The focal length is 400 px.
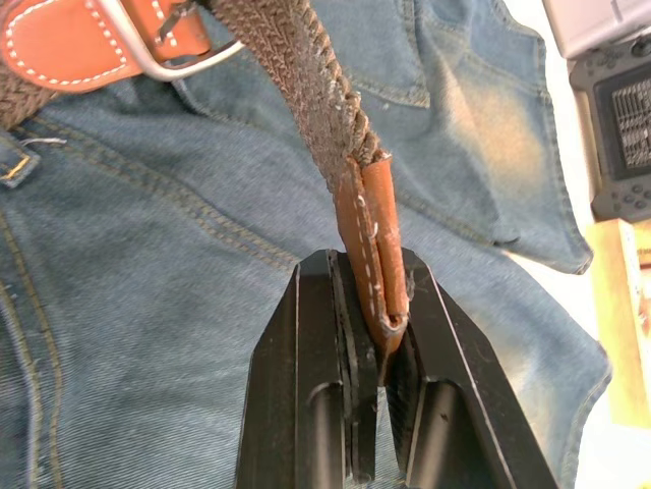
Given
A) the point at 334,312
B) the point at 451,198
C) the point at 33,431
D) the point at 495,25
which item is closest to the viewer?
the point at 334,312

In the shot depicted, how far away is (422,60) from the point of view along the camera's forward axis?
30.9 cm

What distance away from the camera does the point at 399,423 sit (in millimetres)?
67

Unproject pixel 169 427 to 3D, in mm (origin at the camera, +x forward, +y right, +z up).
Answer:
(159, -62, -75)

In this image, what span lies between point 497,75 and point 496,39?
42 mm

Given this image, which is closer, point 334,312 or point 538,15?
point 334,312

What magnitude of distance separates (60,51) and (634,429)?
530 millimetres

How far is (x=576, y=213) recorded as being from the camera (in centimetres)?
43.5

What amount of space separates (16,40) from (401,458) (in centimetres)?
15.0

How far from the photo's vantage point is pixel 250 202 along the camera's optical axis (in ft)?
0.619

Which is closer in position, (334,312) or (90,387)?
(334,312)

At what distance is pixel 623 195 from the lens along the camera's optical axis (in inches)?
17.56

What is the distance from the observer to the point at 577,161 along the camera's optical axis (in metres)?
0.465

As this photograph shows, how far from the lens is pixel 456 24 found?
34.1cm

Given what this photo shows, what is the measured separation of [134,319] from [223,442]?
66 millimetres

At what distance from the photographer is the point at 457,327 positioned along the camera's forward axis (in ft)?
0.212

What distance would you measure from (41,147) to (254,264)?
0.313 ft

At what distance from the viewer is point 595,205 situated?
462 millimetres

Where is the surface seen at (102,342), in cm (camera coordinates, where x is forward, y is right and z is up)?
(14.5, -8.1, -3.7)

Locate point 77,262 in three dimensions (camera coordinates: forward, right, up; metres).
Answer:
(0.145, -0.090, -0.008)

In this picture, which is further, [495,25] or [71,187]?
[495,25]

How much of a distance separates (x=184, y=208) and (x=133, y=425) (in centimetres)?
8.7

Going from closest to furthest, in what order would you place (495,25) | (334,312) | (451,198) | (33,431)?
(334,312)
(33,431)
(451,198)
(495,25)
